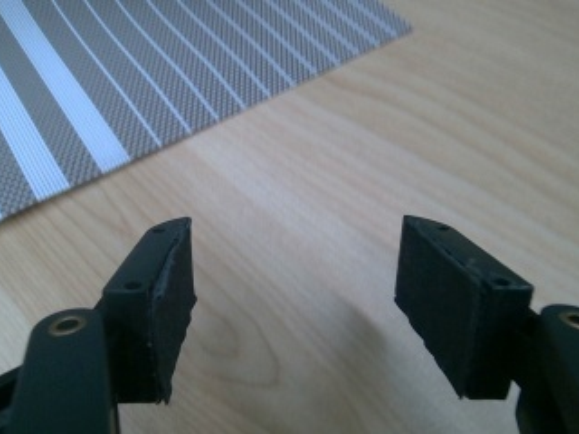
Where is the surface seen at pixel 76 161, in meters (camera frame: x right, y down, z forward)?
(-0.078, -0.020, 0.138)

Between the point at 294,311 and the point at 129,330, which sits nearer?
the point at 129,330

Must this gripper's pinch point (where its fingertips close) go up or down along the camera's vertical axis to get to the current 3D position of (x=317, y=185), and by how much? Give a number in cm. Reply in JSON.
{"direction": "up", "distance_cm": 2.0}

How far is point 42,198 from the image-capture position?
129mm

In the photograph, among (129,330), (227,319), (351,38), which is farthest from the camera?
(351,38)

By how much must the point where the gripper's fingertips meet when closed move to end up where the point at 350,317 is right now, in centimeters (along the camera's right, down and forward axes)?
(1.7, 2.1, 0.6)

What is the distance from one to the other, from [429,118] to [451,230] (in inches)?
3.65

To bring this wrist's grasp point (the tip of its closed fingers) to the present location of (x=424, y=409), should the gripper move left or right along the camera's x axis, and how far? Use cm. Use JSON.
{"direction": "right", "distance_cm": 3.5}

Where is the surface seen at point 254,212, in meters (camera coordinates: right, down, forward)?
(-0.012, -0.002, 0.135)

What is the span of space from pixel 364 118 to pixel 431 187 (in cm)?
4.0

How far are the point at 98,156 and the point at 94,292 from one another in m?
0.05

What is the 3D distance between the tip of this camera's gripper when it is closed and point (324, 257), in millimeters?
20

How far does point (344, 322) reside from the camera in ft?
0.39

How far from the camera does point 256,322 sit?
0.378 ft

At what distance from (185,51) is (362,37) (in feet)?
0.28

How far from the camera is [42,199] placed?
129mm

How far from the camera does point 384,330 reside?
0.386 feet

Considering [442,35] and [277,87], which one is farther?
[442,35]

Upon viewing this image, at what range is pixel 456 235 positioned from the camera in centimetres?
8.6

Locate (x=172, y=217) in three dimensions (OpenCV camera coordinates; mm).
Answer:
(-40, 0, 131)

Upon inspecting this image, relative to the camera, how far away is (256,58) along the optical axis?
0.18 m

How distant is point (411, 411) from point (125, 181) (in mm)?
116

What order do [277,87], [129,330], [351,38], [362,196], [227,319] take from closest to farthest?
[129,330] → [227,319] → [362,196] → [277,87] → [351,38]

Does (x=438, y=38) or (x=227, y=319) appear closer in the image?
(x=227, y=319)

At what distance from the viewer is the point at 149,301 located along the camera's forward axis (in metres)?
0.06

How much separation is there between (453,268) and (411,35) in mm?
158

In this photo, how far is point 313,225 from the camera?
0.441ft
